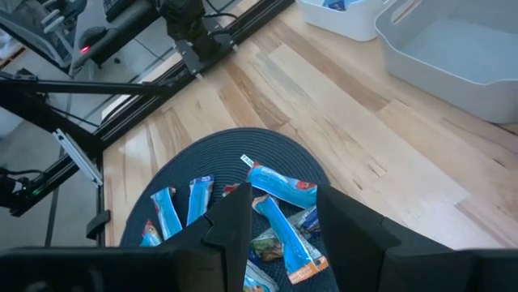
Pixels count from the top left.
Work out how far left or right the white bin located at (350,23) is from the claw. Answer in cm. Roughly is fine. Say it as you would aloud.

fourteen centimetres right

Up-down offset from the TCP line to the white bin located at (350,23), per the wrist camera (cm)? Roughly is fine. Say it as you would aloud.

ten centimetres up

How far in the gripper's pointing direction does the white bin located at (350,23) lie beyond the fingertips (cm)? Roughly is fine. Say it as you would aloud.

thirty-eight centimetres

